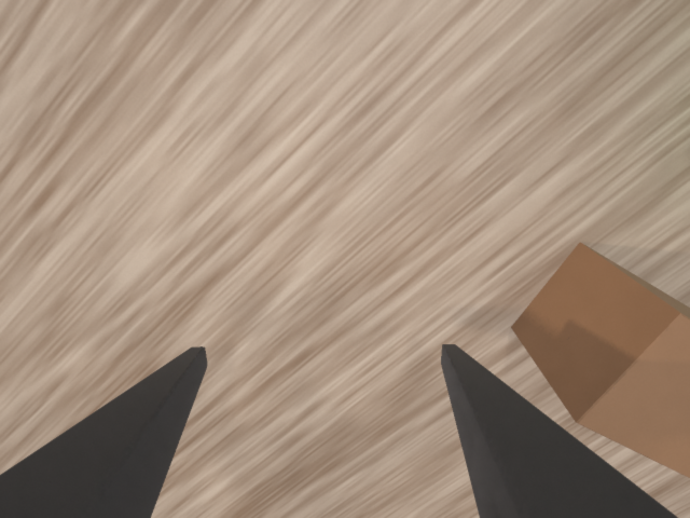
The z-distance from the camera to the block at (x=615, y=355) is 0.16 meters.
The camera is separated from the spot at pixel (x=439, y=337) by 0.22 meters.
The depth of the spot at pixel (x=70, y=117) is 0.17 meters.
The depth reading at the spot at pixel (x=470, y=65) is 0.17 meters.
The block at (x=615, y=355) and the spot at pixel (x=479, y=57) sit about 0.12 meters from each other.
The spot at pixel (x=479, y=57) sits 0.17 meters from the camera.
